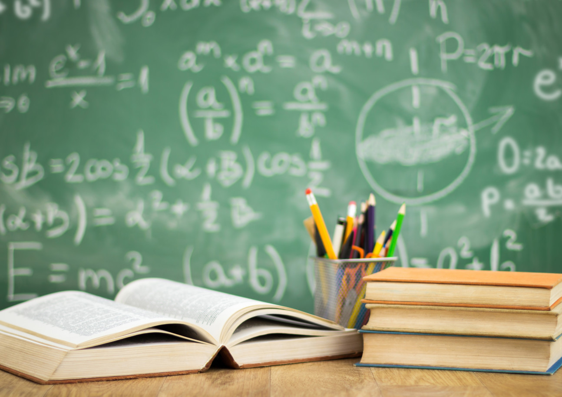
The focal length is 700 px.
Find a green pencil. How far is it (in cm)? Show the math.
Pixel: (397, 230)
Edges: (389, 256), (404, 202)
Apparent size = √((404 - 389)² + (256 - 202)²) = 56 px
Real size ≈ 7.0 cm
Depth = focal length × real size / apparent size = 700 × 7.0 / 56 = 87.5 cm
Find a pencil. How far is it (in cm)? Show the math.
Pixel: (320, 224)
Edges: (307, 189), (333, 259)
Apparent size = √((333 - 307)² + (259 - 189)²) = 75 px
Real size ≈ 9.1 cm
Depth = focal length × real size / apparent size = 700 × 9.1 / 75 = 84.9 cm
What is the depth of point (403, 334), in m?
0.735
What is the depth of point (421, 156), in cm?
109.3
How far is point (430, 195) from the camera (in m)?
1.094
